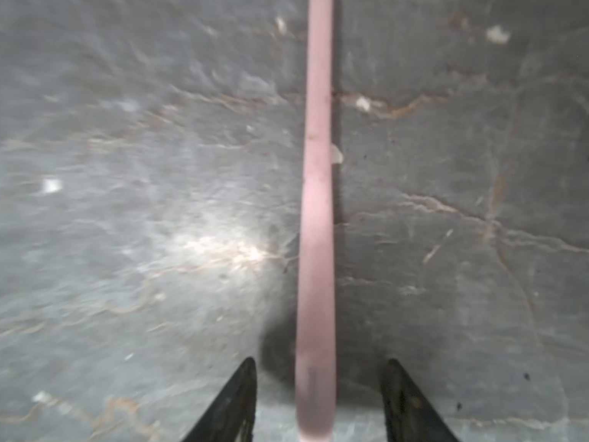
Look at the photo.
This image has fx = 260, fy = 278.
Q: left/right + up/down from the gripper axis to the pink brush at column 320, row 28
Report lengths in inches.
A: left 0.1 inches / up 4.0 inches
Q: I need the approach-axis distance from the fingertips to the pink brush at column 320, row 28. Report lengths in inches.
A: 1.0 inches
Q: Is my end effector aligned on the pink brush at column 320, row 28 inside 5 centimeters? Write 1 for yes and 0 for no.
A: 0
